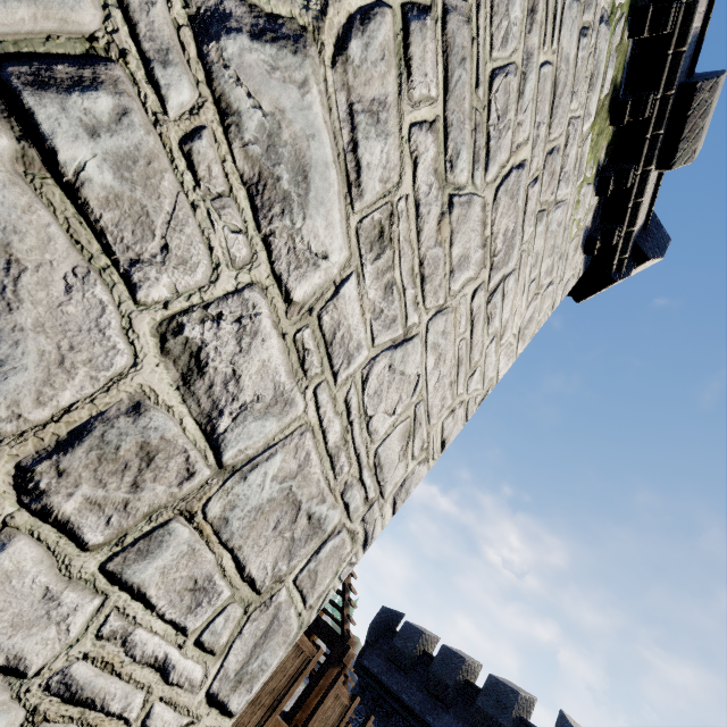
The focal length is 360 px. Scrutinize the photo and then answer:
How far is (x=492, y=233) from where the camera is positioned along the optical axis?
11.5ft

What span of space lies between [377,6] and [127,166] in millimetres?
1496

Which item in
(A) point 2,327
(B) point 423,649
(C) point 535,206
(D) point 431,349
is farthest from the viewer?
(B) point 423,649

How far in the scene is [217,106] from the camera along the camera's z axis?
1373mm

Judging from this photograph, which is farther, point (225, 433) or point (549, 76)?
point (549, 76)

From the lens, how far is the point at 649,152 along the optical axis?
245 inches

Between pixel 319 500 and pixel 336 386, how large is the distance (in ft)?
2.89

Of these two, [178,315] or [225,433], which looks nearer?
[178,315]

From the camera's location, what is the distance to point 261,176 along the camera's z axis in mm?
1587

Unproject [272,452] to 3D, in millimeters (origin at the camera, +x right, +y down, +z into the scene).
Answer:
(-535, 522, 2127)

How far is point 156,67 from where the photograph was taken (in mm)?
1201

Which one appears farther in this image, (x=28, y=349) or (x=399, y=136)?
(x=399, y=136)

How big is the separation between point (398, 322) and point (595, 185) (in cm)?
544

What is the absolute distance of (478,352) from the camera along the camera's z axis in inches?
164

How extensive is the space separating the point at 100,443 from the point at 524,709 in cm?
1899

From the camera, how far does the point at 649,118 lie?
5785 mm

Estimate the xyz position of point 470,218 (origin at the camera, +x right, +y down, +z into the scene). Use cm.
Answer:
(92, -124, 311)

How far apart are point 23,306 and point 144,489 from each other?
88 cm

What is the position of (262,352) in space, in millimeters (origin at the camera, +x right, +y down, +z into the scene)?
(-516, -55, 1867)

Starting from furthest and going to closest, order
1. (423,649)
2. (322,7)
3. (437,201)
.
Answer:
(423,649)
(437,201)
(322,7)

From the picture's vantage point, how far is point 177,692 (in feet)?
6.95

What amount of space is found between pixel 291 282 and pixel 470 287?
2.18m

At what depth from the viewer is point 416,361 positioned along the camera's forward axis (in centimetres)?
312
